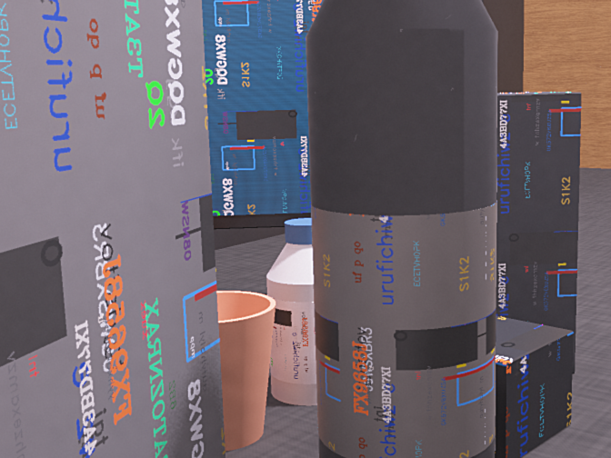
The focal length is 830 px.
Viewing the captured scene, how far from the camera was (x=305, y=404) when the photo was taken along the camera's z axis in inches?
21.80

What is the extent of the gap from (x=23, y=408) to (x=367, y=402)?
0.152 metres

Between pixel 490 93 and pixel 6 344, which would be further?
pixel 490 93

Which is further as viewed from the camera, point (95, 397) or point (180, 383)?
point (180, 383)

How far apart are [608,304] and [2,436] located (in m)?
0.625

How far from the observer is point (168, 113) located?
0.367 m

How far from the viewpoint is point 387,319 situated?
1.184ft

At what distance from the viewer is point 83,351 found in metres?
0.315

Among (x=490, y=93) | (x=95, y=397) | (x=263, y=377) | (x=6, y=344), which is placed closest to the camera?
(x=6, y=344)

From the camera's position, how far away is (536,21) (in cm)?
263.2

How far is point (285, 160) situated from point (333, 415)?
13.69 inches

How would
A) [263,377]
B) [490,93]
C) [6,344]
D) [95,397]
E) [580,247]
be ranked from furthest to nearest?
1. [580,247]
2. [263,377]
3. [490,93]
4. [95,397]
5. [6,344]

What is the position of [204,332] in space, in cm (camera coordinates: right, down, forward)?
(-4.9, 5.0, 40.5)

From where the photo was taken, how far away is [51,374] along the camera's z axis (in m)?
0.298

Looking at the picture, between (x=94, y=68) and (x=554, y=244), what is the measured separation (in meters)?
0.370

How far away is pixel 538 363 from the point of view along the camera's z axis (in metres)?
0.468

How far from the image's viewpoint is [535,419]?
0.472 metres

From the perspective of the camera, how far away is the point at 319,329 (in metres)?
0.391

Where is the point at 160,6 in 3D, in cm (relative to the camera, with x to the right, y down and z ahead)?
(-6.2, -9.5, 35.8)

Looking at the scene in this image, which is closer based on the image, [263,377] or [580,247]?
[263,377]

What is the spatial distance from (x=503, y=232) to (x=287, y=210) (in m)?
0.206

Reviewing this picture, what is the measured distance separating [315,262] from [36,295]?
0.459ft

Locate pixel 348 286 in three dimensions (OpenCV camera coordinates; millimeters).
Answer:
(19, 26, 367)
